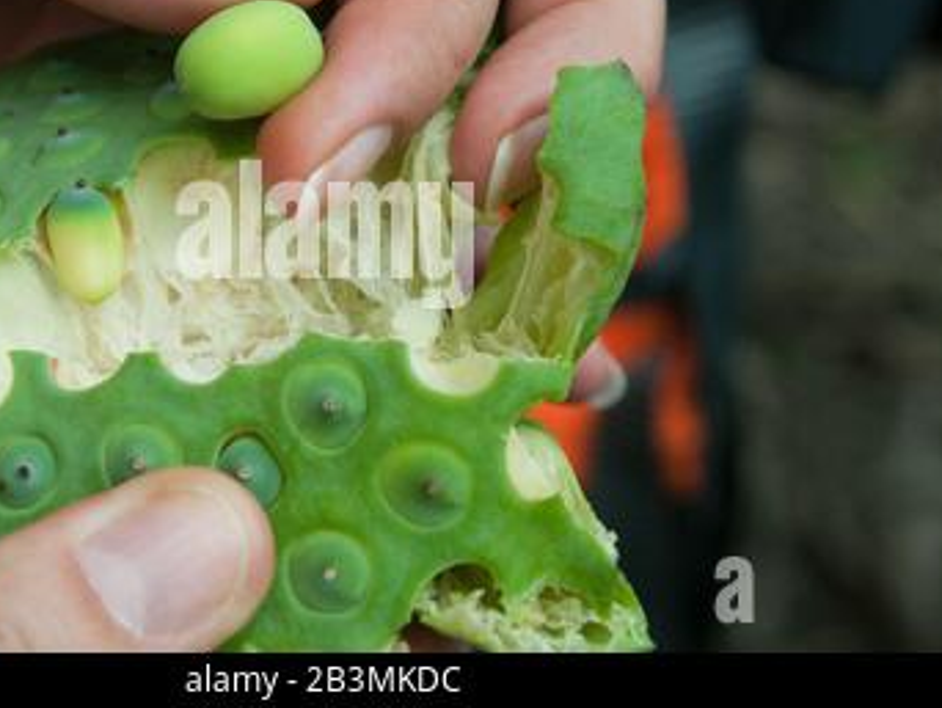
Q1. Would you mind estimating how wide the yellow lotus seed located at x=86, y=243 is? Roughly is fine.
A1. 9 millimeters

Q2. Say the depth of the yellow lotus seed located at x=86, y=243. Roughly is fine.
A2. 338 millimeters

